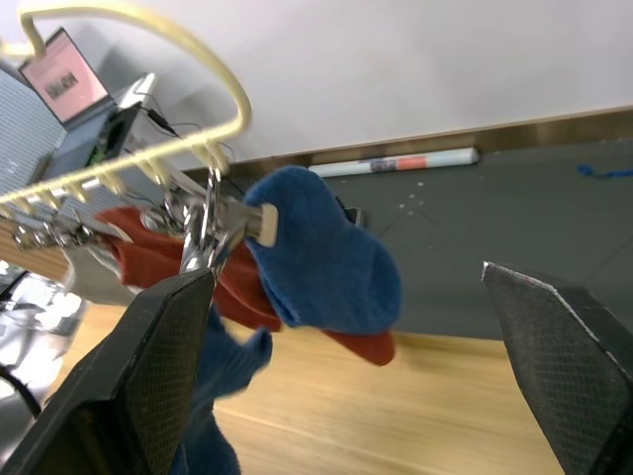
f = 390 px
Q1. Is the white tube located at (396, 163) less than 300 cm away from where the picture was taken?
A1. yes

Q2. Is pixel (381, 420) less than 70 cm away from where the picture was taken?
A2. yes

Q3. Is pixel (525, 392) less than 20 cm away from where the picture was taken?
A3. yes

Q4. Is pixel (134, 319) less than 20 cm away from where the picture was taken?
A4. yes

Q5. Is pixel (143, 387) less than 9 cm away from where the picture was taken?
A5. yes

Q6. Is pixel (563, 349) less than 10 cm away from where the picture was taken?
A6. yes

